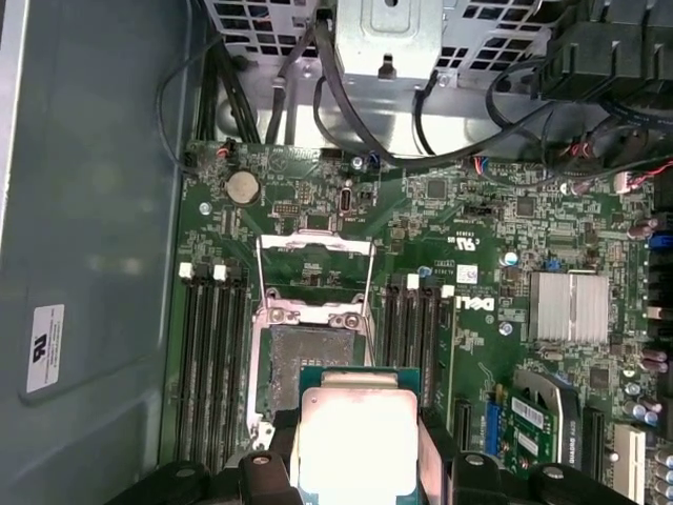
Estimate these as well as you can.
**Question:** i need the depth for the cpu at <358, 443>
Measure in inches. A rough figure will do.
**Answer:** 6 in

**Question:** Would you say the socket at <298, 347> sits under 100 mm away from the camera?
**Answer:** no

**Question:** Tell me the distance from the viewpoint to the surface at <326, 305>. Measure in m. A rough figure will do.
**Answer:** 0.25 m

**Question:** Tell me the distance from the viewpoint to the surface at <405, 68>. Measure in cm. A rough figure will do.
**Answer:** 19 cm

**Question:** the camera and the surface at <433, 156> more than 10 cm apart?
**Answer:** yes

